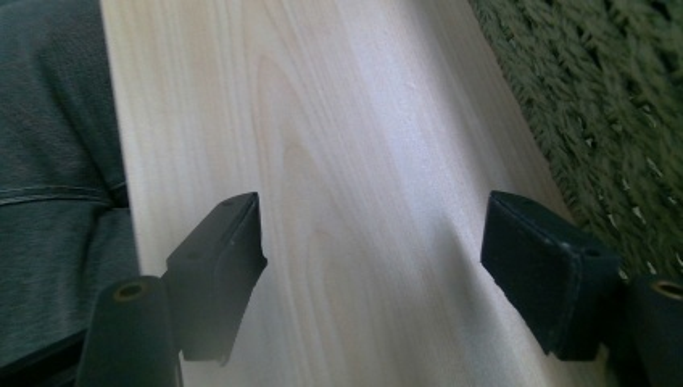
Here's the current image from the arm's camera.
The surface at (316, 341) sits 12.7cm from the camera.
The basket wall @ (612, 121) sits 9.5cm from the camera.
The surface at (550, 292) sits 7.1cm from the camera.
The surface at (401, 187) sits 13.6cm from the camera.
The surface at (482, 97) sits 14.1cm from the camera.
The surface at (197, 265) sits 6.8cm from the camera.
